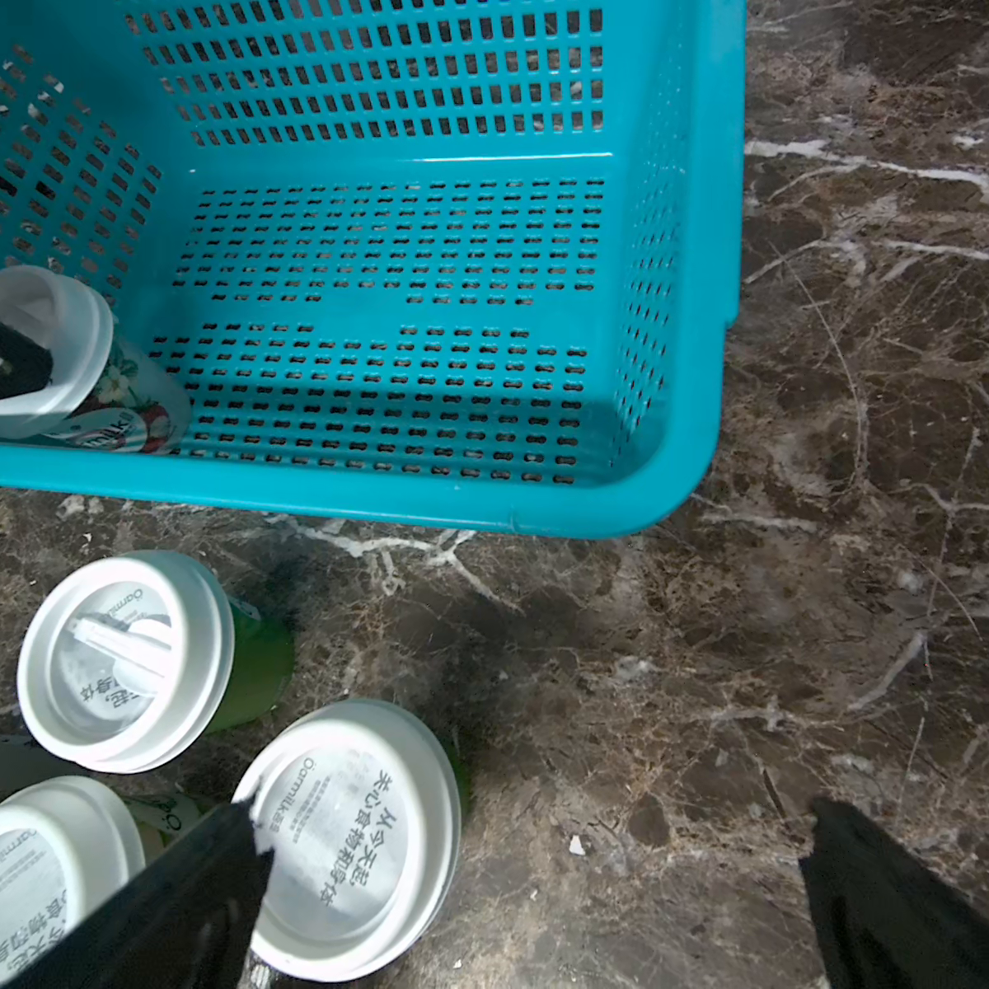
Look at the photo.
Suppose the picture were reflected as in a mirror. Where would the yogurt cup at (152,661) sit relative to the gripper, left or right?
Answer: Right
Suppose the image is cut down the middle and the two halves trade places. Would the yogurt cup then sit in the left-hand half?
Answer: No
